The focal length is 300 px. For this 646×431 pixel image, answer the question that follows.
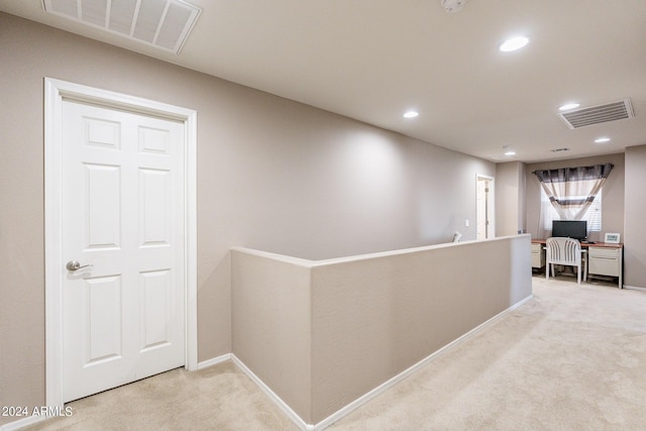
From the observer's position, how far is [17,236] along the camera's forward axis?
1.77m

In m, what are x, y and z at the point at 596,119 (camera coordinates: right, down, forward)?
(3.25, -1.14, 3.55)

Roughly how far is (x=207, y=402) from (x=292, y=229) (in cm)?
156

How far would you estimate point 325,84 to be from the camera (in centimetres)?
268

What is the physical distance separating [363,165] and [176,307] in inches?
101

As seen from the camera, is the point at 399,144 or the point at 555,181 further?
the point at 555,181

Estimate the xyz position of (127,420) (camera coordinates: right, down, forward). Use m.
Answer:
(-1.17, 1.23, 1.79)

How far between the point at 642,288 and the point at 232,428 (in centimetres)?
655

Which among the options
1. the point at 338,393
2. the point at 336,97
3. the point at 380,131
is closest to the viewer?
the point at 338,393

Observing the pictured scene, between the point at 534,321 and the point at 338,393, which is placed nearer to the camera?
the point at 338,393

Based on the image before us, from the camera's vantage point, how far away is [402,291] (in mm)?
2213

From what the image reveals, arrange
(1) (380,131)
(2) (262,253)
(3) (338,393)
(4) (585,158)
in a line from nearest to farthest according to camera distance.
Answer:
(3) (338,393)
(2) (262,253)
(1) (380,131)
(4) (585,158)

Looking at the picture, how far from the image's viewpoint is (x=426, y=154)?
4699 mm

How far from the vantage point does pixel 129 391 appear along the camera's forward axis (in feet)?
6.84

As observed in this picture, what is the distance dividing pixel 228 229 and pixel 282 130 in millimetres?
1109

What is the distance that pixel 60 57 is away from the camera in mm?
1887

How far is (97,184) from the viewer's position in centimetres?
205

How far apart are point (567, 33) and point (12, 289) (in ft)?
12.3

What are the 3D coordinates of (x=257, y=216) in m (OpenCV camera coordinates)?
(-0.60, 0.01, 2.74)

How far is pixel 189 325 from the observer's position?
7.80ft

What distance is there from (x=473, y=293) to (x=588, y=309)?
217 centimetres

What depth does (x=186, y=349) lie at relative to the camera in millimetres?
2396
